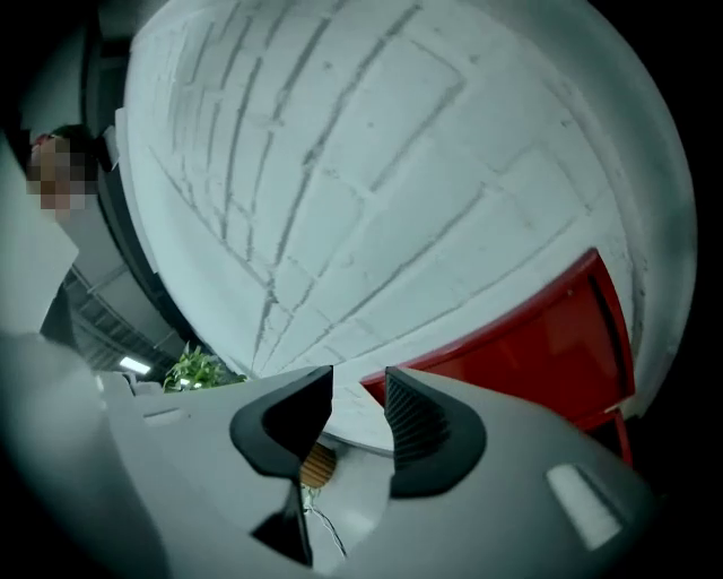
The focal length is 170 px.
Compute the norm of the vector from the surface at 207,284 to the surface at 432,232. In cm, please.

Roughly 58.9 centimeters.

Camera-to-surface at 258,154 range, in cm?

Roughly 13.7 centimeters.

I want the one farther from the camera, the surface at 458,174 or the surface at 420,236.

The surface at 420,236.

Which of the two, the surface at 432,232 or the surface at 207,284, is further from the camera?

The surface at 207,284.

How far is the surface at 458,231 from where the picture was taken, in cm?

Roughly 10.7 centimeters.

